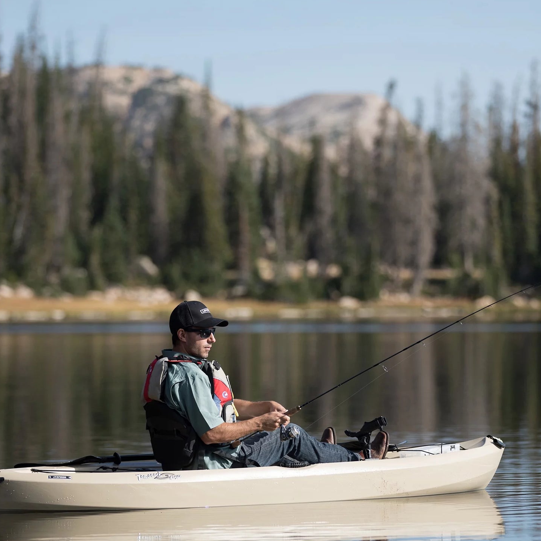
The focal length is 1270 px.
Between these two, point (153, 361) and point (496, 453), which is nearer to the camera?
point (153, 361)

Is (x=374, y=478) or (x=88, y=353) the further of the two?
(x=88, y=353)

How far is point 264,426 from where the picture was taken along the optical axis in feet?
37.9

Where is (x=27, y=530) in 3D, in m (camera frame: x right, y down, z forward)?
(-2.22, 2.38, 11.63)

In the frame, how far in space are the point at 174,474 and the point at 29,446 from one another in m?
6.66

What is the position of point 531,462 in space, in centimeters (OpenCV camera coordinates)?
(327, 240, 1596)

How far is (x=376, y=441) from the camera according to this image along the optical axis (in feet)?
42.4

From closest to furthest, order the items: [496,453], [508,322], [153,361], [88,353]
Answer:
1. [153,361]
2. [496,453]
3. [88,353]
4. [508,322]

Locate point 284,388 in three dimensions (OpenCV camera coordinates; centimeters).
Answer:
(31, 255, 2747)

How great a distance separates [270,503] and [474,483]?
8.03ft

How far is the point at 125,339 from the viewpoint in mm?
53211

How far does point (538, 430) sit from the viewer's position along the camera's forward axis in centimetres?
1978

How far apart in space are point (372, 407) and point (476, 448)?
10.9m

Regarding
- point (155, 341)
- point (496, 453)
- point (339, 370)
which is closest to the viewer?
point (496, 453)

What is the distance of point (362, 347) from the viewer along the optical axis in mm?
43944

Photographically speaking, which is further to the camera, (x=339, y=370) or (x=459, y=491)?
(x=339, y=370)

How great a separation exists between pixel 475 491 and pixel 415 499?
0.82 meters

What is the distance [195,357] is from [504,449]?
660 centimetres

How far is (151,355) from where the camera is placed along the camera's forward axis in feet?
132

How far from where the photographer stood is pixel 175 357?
11494 mm

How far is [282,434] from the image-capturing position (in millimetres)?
12130

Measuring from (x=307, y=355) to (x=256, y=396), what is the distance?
15.2m

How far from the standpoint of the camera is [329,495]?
12.5m
